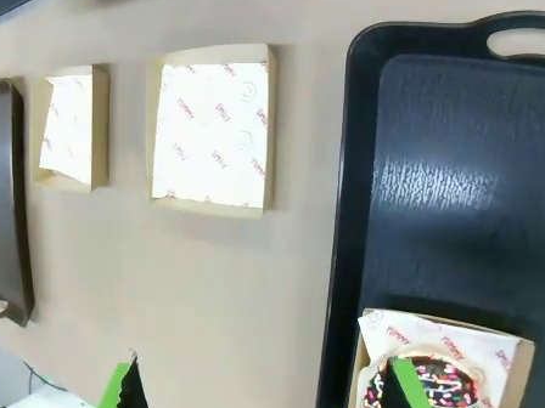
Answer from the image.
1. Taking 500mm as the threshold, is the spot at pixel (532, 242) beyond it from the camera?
No.
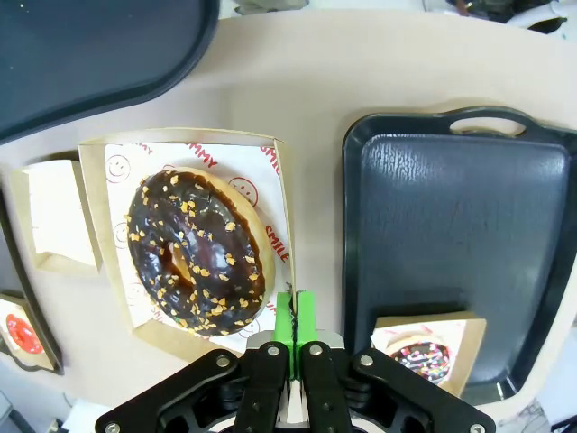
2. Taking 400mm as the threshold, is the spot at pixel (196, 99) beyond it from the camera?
No.
